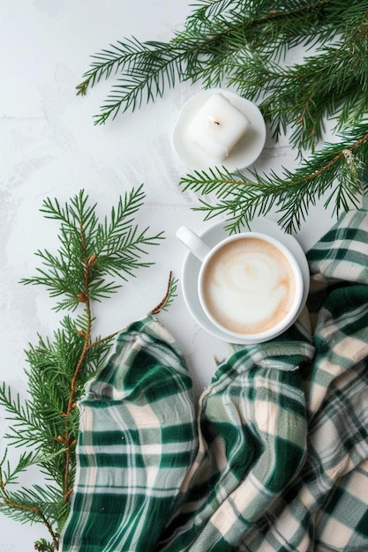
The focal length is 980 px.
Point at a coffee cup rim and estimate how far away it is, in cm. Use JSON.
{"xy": [296, 296], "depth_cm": 95.0}
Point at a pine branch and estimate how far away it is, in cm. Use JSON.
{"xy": [93, 248], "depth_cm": 99.7}
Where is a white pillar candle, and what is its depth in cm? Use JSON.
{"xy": [217, 127], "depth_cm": 96.0}
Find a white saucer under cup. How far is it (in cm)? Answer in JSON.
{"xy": [211, 242], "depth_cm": 98.6}
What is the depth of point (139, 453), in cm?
100.5
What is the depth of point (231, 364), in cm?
99.2
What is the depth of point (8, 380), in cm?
103.5
